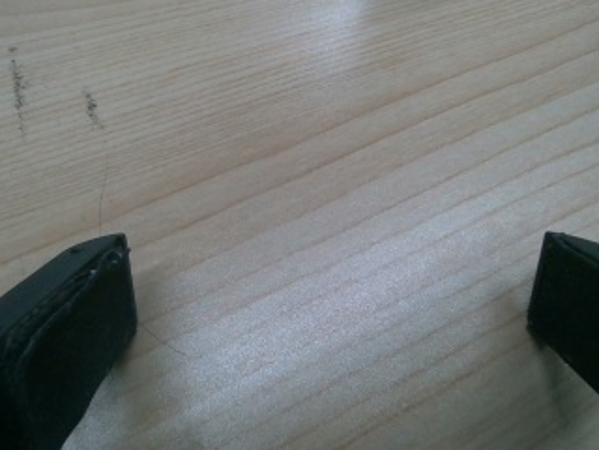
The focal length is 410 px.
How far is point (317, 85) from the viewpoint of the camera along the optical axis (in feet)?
0.440

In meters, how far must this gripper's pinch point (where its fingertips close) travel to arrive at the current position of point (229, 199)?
0.030

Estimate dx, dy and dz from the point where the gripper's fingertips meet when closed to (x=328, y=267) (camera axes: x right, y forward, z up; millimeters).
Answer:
(1, -5, -4)

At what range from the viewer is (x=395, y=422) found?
94 mm

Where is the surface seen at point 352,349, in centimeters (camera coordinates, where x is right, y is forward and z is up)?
(1.3, 10.0, -3.1)

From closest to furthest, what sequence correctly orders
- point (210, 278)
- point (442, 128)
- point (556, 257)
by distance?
point (556, 257)
point (210, 278)
point (442, 128)

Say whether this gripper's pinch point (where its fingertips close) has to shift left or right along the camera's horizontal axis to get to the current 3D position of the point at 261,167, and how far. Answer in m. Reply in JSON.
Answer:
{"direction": "left", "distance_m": 0.018}

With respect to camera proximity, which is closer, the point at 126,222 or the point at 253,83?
the point at 126,222

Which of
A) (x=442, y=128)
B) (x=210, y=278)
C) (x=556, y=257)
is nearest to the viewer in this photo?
(x=556, y=257)

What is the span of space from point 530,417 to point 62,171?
14.0 cm

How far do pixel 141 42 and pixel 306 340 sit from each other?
0.380 feet

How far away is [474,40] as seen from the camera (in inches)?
5.70

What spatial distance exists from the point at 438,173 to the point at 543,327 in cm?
5.0

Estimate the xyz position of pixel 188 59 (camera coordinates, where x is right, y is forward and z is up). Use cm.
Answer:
(-3.8, 13.8, 5.7)

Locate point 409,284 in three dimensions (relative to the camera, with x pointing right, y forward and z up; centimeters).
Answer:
(2.9, 10.8, -1.6)

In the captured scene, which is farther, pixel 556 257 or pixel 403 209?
pixel 403 209

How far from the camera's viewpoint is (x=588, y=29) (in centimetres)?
14.9

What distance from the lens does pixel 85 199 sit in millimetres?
114

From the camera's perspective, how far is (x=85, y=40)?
5.52 inches

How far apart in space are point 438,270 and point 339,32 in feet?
0.297

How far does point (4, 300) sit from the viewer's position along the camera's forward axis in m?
0.060

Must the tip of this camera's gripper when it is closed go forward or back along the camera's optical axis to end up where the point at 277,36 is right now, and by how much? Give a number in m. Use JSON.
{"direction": "forward", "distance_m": 0.029}

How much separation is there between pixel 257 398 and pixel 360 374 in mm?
25

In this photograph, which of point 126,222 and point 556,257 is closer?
point 556,257

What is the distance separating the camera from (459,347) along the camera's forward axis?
10.2 centimetres

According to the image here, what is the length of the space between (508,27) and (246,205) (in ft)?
0.384

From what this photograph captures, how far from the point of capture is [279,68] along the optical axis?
137 millimetres
